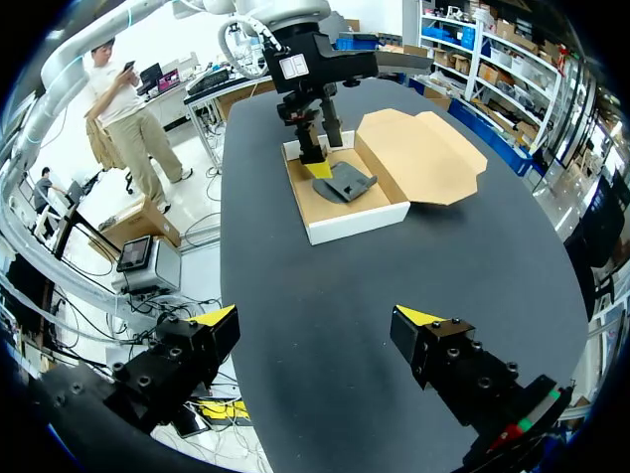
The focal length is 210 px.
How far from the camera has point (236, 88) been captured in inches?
41.87

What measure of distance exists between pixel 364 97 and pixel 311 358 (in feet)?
2.285

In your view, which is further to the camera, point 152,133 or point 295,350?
point 152,133

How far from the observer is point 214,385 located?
697 mm

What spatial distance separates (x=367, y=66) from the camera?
6.21 inches

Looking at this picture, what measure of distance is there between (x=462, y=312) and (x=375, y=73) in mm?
297

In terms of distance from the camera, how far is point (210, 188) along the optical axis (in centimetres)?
151.2

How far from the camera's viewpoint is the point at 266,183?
13.72 inches

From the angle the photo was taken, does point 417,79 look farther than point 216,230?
Yes

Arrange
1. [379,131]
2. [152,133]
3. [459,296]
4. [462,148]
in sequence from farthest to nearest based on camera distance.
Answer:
[152,133] > [379,131] > [462,148] > [459,296]

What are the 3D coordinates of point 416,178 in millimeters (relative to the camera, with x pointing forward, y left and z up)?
(265, -144, 83)

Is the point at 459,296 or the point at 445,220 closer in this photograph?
the point at 459,296

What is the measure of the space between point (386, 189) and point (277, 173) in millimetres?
189

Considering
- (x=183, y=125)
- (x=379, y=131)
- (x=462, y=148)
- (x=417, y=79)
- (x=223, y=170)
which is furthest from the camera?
(x=183, y=125)

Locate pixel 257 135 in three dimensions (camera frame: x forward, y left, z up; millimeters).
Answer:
(451, 138, 243)

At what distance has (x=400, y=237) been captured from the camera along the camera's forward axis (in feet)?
0.882

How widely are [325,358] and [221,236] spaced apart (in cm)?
22.4

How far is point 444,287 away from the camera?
22.4 centimetres

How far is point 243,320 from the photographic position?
22.5 cm

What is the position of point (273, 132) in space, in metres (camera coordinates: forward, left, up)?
(0.449, 0.099, 0.247)

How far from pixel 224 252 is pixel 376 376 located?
0.251 metres

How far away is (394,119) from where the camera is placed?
33.3 cm

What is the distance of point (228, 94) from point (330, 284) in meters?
1.571
